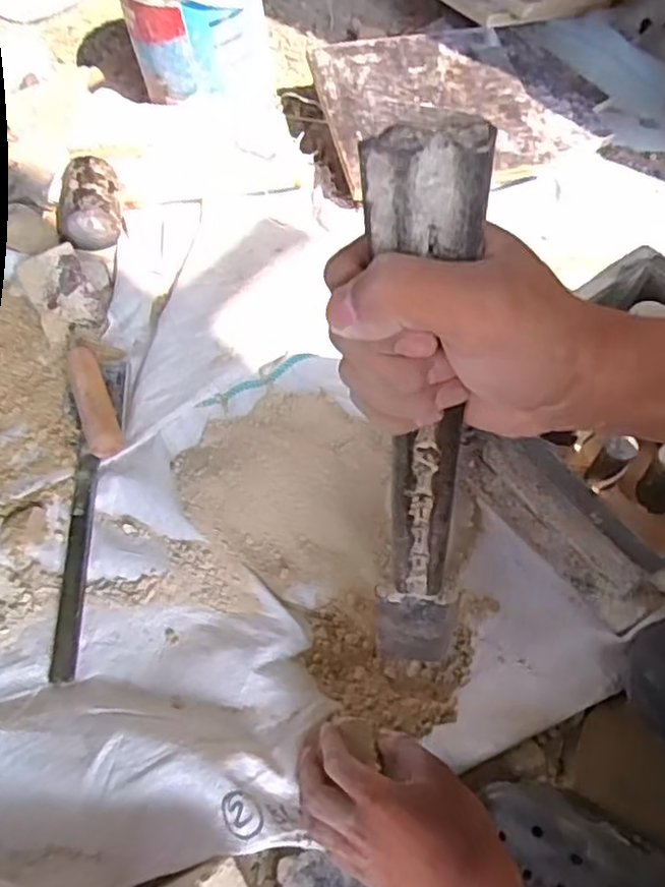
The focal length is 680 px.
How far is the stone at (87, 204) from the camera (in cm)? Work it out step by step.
Edge pixels: (92, 155), (92, 252)
Actual span ≈ 11.3 cm
Apparent span = 252 - 155 = 97 px
Depth = focal length × actual span / apparent span = 680 × 11.3 / 97 = 79.2 cm
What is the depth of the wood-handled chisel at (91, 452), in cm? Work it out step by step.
Edge pixels: (89, 346), (72, 681)
Actual span ≈ 31.5 cm
Apparent span = √((89 - 72)² + (681 - 346)²) = 335 px
Depth = focal length × actual span / apparent span = 680 × 31.5 / 335 = 63.9 cm
